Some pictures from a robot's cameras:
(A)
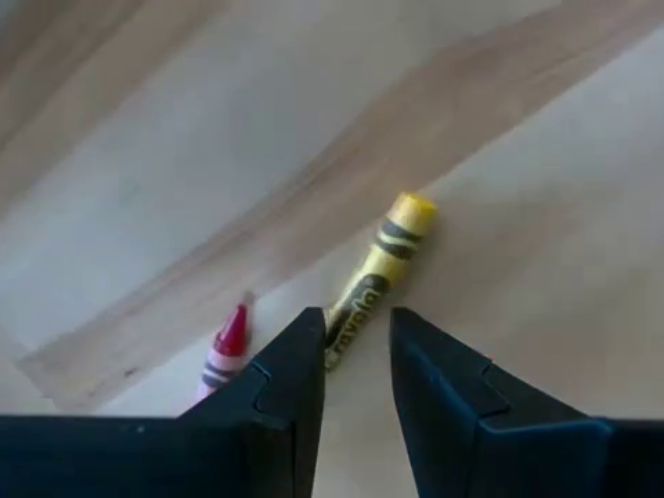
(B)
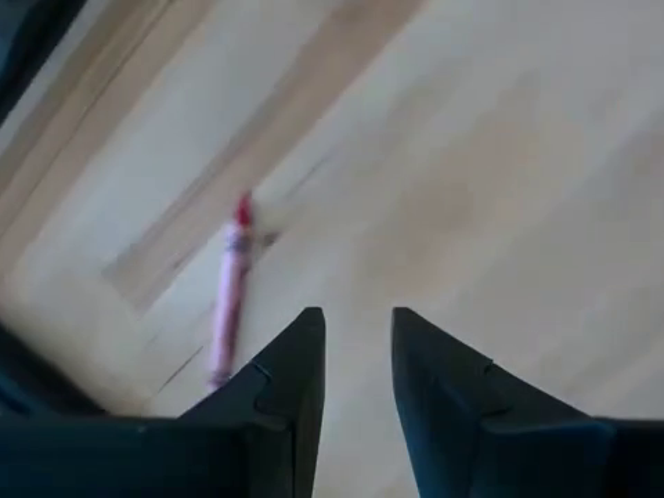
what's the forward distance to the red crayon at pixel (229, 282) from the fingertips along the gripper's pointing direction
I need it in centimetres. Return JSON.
{"answer_cm": 7.8}

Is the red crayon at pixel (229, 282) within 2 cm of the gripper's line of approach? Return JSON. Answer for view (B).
{"answer": false}

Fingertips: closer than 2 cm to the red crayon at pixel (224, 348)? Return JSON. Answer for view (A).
{"answer": false}

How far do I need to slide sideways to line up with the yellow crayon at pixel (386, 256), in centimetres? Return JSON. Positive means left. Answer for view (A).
{"left_cm": -0.5}

